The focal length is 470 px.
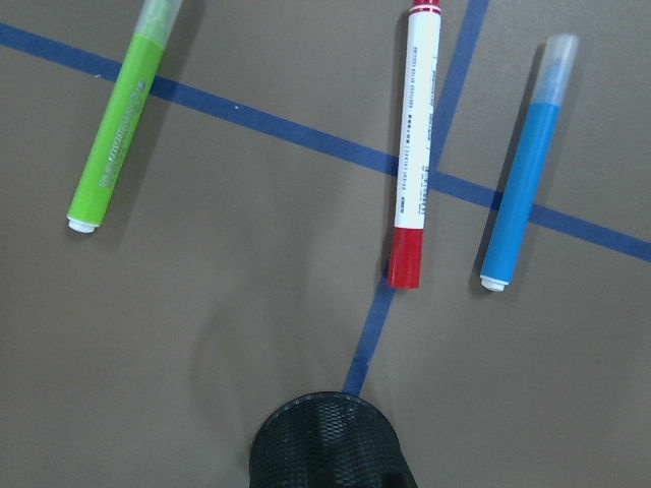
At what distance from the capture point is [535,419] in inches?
10.41

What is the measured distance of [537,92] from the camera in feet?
0.788

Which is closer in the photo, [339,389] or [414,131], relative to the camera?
[414,131]

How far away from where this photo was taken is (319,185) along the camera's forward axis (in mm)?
245

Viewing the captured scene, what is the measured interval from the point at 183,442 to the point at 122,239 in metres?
0.113

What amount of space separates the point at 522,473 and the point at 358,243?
0.162 m

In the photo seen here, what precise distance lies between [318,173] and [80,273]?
0.133 meters

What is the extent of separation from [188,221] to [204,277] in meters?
0.030

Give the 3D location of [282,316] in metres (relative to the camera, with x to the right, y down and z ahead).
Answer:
(-0.023, 0.038, 0.250)

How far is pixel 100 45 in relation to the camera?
0.233m

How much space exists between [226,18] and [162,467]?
0.236 metres

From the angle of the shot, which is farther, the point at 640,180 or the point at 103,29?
the point at 640,180

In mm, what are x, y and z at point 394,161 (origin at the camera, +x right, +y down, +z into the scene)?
(36, -44, 247)

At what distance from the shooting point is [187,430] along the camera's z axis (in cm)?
25.2

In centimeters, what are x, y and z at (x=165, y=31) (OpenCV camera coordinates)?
(-7.8, -10.5, 22.9)

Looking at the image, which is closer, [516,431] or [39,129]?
[39,129]

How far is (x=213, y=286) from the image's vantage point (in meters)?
0.246

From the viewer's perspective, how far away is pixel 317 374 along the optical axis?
0.834 feet

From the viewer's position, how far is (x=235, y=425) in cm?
25.4

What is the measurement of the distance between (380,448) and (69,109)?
0.729 ft

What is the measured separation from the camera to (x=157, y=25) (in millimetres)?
225
